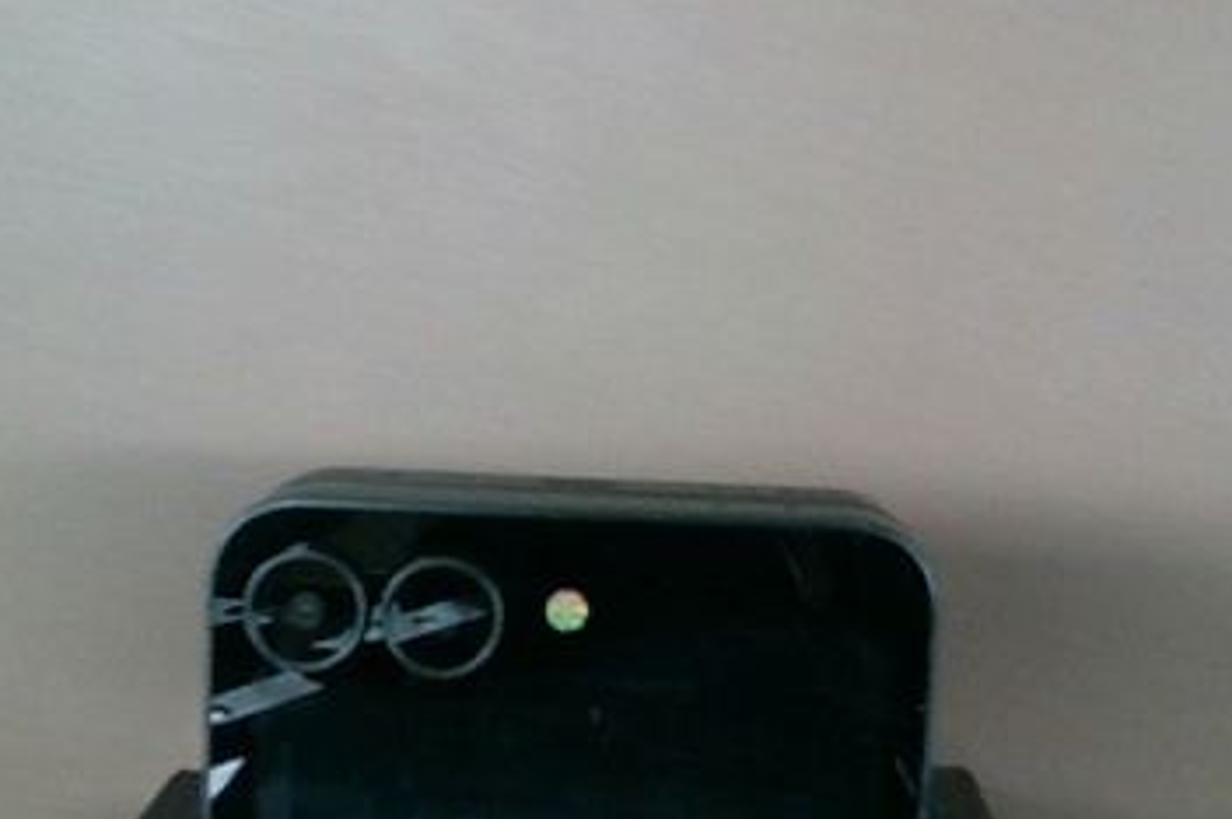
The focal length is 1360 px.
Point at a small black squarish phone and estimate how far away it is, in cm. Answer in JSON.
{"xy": [568, 764], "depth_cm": 13.0}
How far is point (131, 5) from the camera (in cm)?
18.8
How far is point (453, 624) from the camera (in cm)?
13.0
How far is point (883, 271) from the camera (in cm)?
19.5
